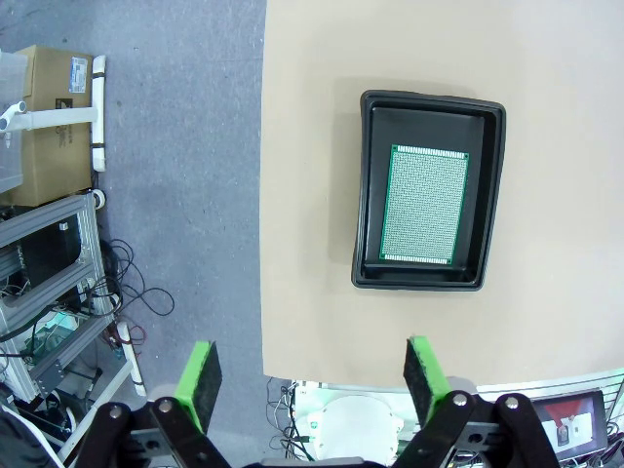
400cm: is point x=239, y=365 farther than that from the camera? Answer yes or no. no
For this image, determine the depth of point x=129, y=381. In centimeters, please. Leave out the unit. 171.2
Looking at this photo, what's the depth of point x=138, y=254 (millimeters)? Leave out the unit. 1413
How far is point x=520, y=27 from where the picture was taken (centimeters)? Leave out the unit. 27.2
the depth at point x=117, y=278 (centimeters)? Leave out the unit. 145.4
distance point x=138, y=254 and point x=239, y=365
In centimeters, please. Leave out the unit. 68.4
